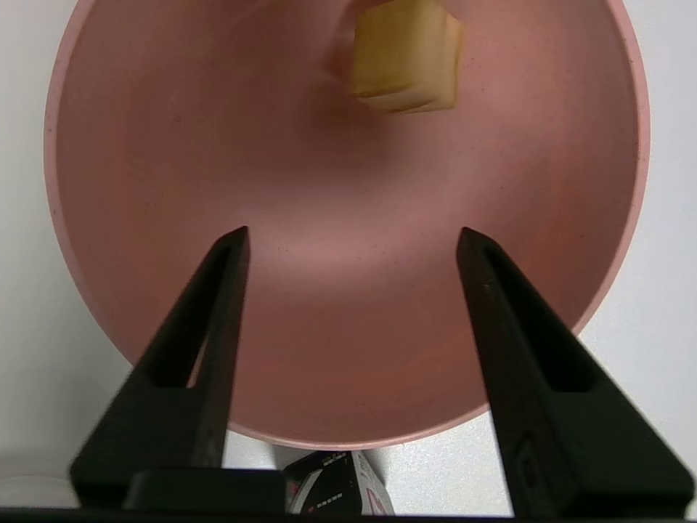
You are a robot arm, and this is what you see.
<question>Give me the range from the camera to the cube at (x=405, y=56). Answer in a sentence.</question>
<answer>The cube at (x=405, y=56) sits about 13.5cm away.</answer>
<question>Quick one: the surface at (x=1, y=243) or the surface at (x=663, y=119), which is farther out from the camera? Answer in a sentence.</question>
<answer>My answer is the surface at (x=663, y=119).</answer>
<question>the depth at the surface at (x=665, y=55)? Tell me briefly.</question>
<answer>Roughly 20.2cm from the viewpoint.</answer>
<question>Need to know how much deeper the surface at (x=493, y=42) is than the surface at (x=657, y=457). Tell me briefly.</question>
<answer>8.0cm behind.</answer>
